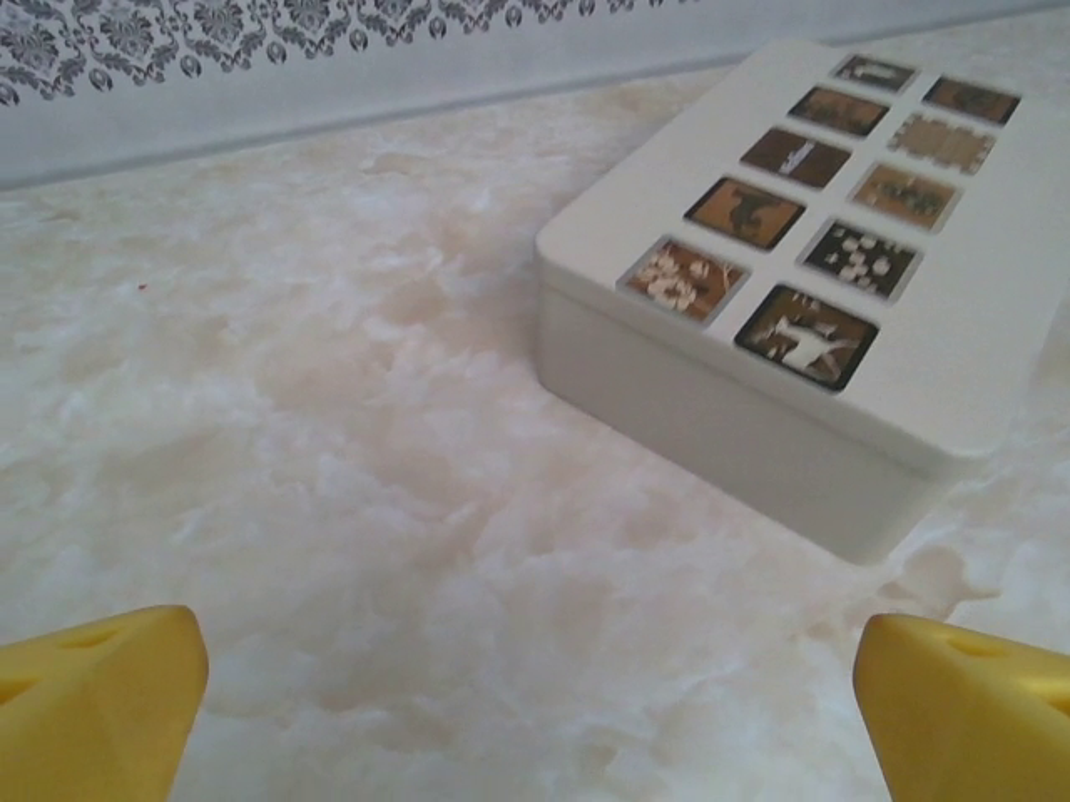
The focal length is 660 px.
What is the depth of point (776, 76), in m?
0.342
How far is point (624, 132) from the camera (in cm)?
47.1
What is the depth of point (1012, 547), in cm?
26.7
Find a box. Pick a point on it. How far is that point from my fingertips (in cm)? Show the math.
Where the fingertips would meet: pixel (529, 646), depth ≈ 9.4 cm
Box: pixel (805, 296), depth ≈ 24.0 cm
Ahead = object depth − fingertip depth = 24.0 − 9.4 = 14.6 cm
Right of the fingertips ≈ 10.2 cm
Down from the fingertips ≈ -7.4 cm
Distance = √(ahead² + right² + down²) = √(14.6² + 10.2² + (-7.4)²) = 19.3 cm
